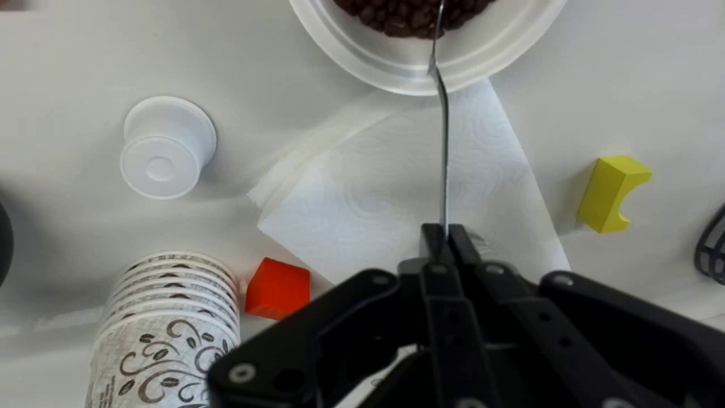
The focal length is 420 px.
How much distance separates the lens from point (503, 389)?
8.3 cm

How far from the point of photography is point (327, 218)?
293 millimetres

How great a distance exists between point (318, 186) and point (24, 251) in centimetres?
19.4

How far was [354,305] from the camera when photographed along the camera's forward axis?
0.108 meters

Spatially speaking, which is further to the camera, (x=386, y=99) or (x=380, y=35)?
(x=386, y=99)

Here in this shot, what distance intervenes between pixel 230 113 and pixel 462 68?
141mm

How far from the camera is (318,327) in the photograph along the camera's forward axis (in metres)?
0.099

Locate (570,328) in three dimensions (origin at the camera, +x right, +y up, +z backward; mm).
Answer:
(46, -28, -93)

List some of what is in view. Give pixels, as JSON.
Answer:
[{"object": "spatula", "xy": [444, 158]}]

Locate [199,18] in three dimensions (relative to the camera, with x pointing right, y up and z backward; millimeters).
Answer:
(-89, 100, -222)

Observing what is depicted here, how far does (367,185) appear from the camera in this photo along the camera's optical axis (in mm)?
292

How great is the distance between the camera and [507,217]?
356 millimetres

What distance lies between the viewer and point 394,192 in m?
0.304

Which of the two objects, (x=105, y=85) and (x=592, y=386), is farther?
(x=105, y=85)

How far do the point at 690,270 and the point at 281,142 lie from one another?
50.9 cm

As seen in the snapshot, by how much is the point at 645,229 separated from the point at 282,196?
37.4 centimetres

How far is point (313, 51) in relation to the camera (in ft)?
0.806
